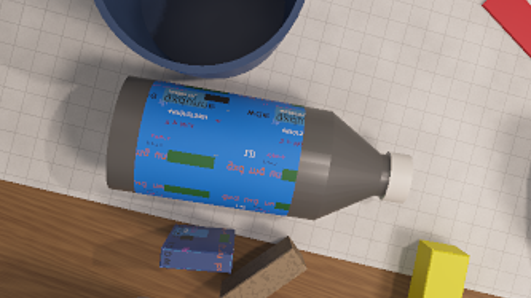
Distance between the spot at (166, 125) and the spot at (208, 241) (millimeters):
74 millimeters
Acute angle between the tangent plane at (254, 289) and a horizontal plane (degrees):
1°
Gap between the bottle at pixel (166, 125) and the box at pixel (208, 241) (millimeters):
19 millimeters
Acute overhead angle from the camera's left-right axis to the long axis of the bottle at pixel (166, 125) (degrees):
10°
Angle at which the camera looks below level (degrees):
86°
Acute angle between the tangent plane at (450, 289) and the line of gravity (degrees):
90°
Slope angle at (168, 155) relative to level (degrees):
10°
